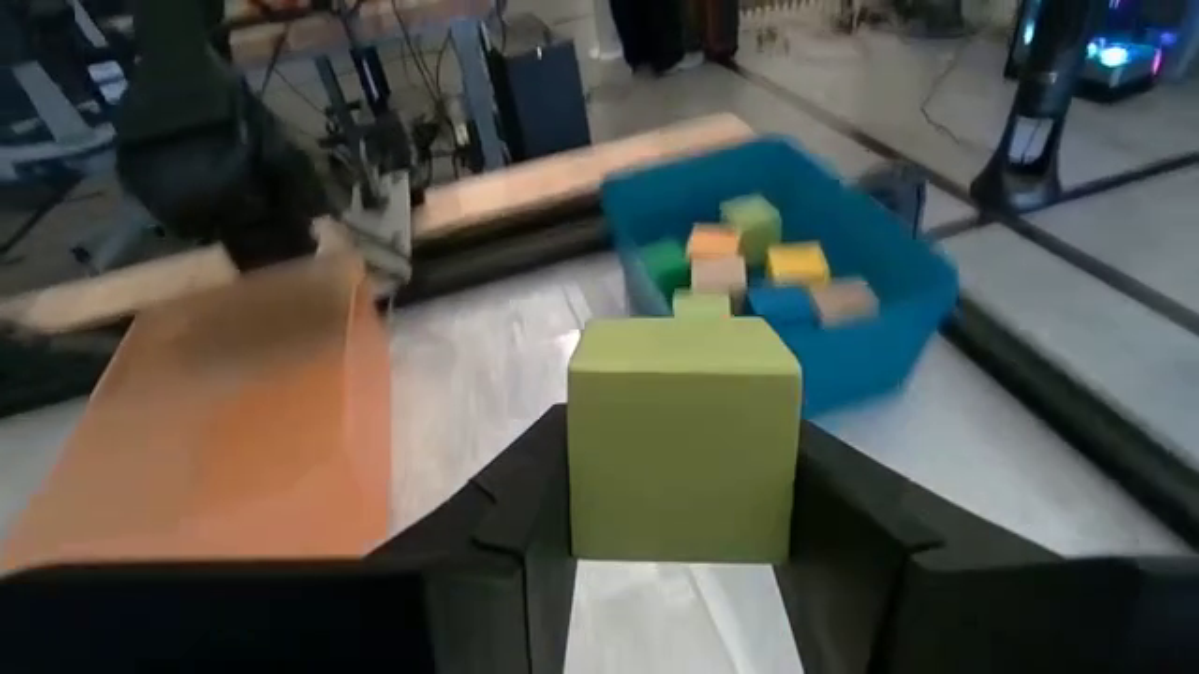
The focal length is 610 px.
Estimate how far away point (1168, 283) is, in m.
1.465
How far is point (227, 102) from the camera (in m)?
0.330
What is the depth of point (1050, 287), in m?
1.516
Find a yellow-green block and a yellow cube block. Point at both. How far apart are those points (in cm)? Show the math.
Yellow-green block: pixel (684, 384), depth: about 8.3 cm
Yellow cube block: pixel (797, 264), depth: about 33.2 cm
Difference across the image: about 10.8 cm
Depth difference = 33.2 - 8.3 = 24.9 cm
Straight-line distance = sqrt(difference across the image^2 + depth difference^2) = sqrt(10.8^2 + 24.9^2) = 27.1 cm
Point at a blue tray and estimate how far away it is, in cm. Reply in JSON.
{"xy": [664, 197], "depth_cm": 39.4}
